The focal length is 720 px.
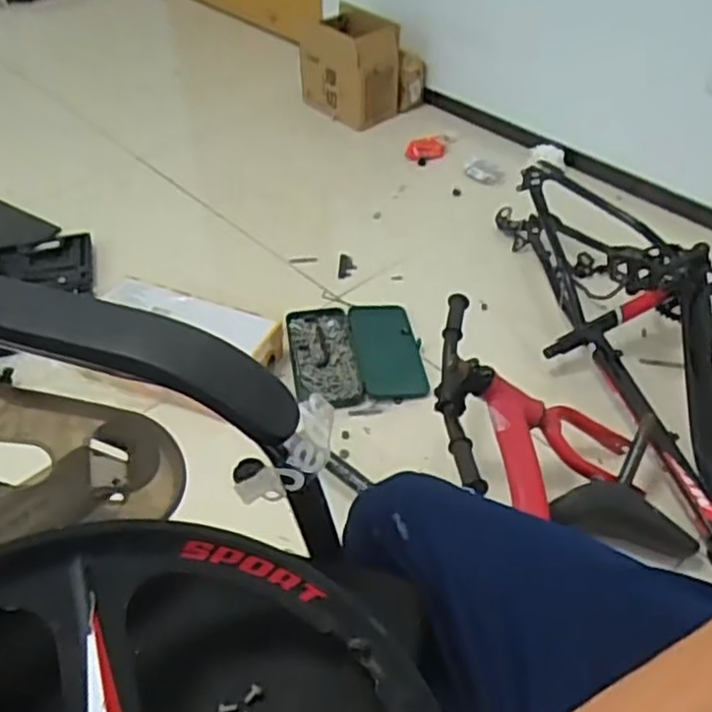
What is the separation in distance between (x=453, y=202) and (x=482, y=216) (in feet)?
0.301

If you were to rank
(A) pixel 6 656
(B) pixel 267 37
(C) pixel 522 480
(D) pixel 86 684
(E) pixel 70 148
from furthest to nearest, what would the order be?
(B) pixel 267 37 → (E) pixel 70 148 → (C) pixel 522 480 → (A) pixel 6 656 → (D) pixel 86 684

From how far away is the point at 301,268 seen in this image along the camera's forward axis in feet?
5.140

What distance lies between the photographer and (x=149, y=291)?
1.383 metres

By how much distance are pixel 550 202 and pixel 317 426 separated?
113.7 cm

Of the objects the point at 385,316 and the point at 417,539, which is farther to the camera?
the point at 385,316

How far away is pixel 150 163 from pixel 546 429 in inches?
49.22

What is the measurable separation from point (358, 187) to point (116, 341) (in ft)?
4.590

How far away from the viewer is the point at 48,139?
6.042 feet

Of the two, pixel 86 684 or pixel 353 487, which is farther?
pixel 353 487

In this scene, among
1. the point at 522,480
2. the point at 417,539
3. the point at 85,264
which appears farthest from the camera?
the point at 85,264

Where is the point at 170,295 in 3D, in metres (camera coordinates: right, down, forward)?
(-0.350, -0.114, 1.357)

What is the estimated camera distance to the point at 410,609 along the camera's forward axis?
0.537 m

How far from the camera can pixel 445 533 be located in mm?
574

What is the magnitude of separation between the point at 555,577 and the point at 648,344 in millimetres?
984

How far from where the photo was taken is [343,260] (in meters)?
1.589

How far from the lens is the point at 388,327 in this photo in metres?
1.434

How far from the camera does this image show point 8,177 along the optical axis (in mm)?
1820

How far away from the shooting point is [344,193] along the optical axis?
176.8 centimetres

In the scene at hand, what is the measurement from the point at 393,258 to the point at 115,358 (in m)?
1.184

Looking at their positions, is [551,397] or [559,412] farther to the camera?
[551,397]

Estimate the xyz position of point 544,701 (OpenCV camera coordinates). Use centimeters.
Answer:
(13.5, 24.7, 51.4)

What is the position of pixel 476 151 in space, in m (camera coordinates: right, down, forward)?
(0.308, -0.521, 1.837)
